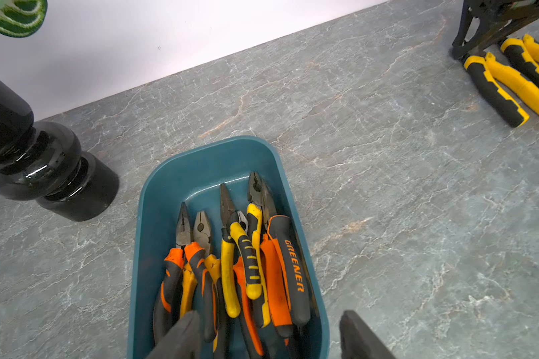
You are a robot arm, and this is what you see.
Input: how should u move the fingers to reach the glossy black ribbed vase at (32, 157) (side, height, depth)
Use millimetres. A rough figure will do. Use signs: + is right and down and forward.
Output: -267, -10, +187
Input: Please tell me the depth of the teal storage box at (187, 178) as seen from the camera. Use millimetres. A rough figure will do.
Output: 296
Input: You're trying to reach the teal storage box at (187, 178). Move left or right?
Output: left
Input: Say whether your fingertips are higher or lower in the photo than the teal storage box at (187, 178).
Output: lower
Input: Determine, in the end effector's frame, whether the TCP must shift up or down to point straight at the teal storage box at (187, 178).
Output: down
